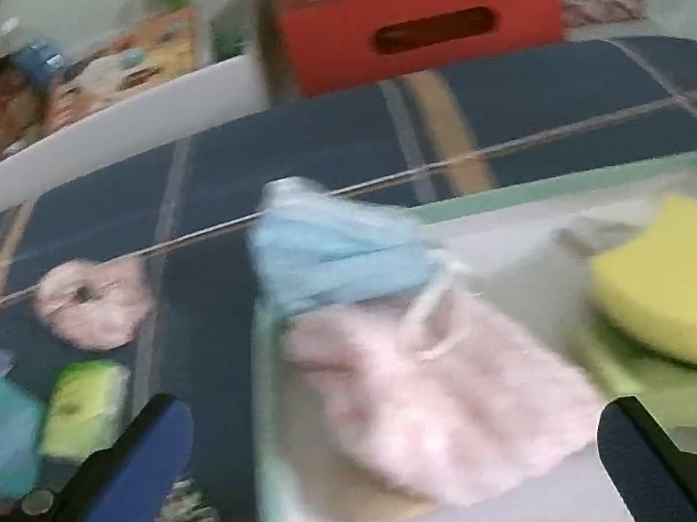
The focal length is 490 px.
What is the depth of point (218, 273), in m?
0.315
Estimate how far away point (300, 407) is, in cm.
24.1
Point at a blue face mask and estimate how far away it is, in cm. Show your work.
Position in the image: (338, 251)
Opposite edges: (251, 256), (418, 222)
Size in the image = sqrt((418 - 251)**2 + (256 - 222)**2) = 170 px
True size ~ 8.9 cm
Distance = focal length * true size / size in the image = 490 * 8.9 / 170 = 25.7 cm
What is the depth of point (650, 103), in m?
0.353
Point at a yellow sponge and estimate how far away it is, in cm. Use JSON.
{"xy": [682, 282], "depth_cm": 20.3}
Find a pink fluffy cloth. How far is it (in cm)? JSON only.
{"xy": [446, 410], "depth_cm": 19.7}
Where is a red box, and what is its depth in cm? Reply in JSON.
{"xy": [414, 11], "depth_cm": 50.0}
